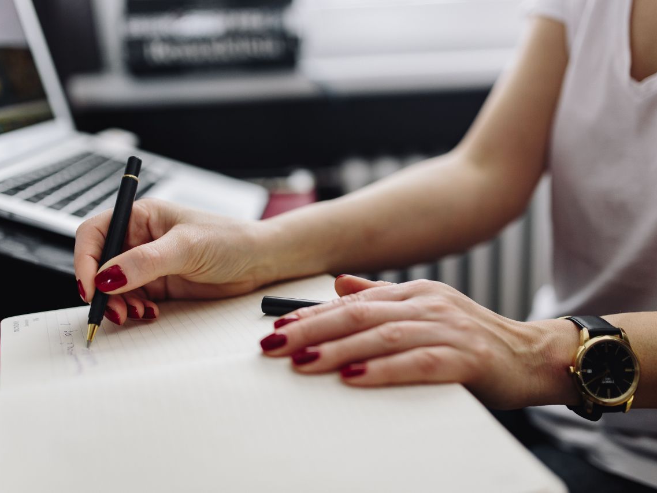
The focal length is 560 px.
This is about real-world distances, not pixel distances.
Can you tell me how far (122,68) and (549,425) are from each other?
1270mm

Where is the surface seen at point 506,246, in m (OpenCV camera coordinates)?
(0.43, 0.00, 1.37)

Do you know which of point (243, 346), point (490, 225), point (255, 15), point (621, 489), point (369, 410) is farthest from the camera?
point (255, 15)

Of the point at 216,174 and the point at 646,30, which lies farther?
the point at 216,174

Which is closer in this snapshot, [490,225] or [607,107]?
[607,107]

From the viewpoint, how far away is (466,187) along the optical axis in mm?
727

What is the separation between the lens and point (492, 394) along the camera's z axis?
15.0 inches

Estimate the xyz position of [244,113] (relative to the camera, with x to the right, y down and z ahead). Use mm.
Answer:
(-188, -298, 1248)

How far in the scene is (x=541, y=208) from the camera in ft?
4.41

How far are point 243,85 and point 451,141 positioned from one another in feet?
1.62

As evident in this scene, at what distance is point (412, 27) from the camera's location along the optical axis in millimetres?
1459

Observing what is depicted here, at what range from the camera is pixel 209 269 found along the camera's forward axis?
1.57ft

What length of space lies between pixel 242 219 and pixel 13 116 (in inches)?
15.5

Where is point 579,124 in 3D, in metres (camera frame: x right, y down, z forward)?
(0.30, -0.15, 0.68)

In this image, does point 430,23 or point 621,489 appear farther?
point 430,23

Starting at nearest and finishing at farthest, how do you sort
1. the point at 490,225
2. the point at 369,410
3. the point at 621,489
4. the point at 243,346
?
the point at 369,410 < the point at 243,346 < the point at 621,489 < the point at 490,225

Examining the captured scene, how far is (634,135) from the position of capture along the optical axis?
0.61m

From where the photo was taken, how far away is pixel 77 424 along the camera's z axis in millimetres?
290

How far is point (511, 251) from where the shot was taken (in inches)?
54.0

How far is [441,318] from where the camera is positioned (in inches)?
14.7

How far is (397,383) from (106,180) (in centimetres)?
49

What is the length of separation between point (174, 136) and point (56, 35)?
12.1 inches

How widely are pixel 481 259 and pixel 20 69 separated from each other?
3.46 ft
